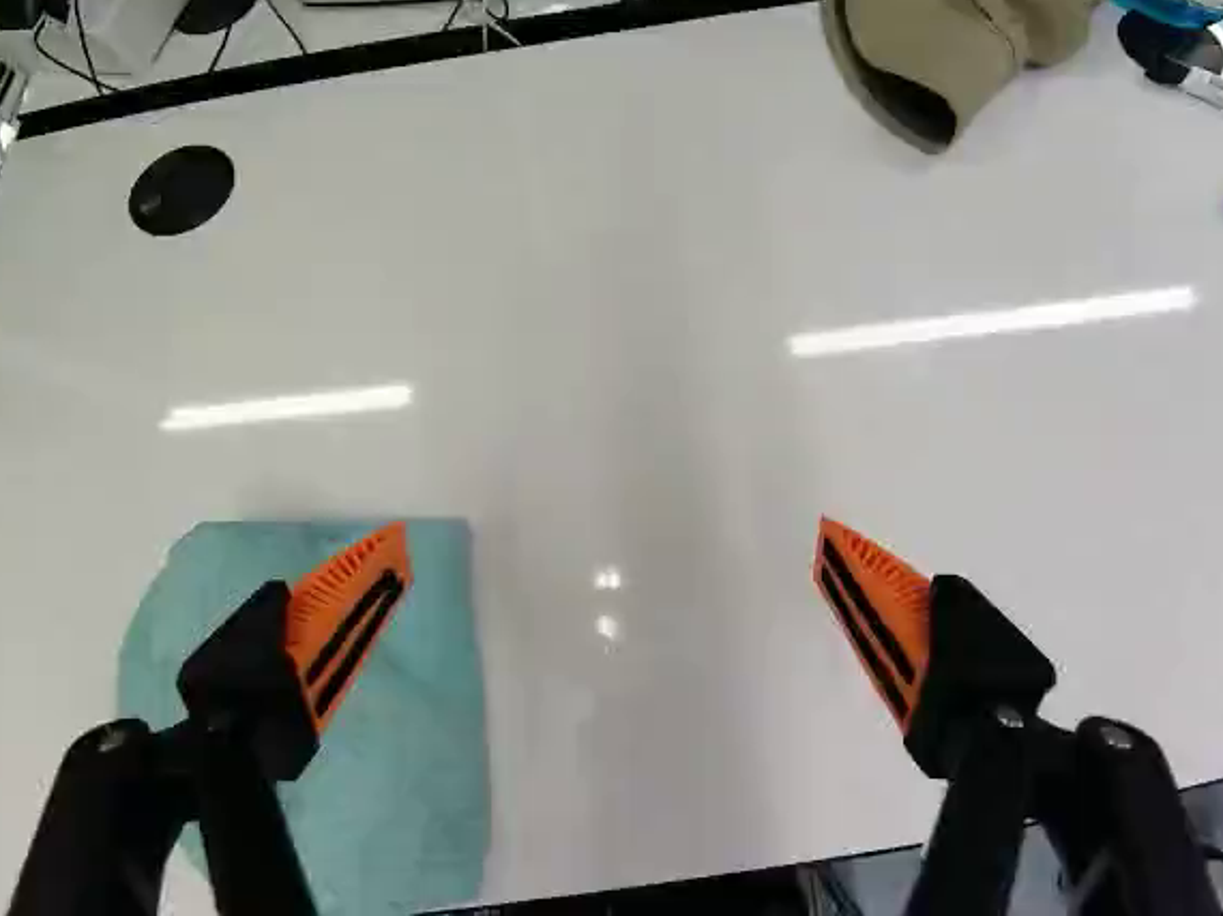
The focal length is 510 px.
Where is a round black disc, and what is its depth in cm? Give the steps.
Location: (181, 194)
Opposite edges: (130, 216), (233, 164)
Apparent size = sqrt((233 - 130)^2 + (216 - 164)^2) = 115 px
Real size: about 9.3 cm
Distance = focal length * real size / apparent size = 510 * 9.3 / 115 = 41.2 cm
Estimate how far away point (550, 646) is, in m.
0.297
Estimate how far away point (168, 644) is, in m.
0.261
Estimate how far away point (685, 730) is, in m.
0.280
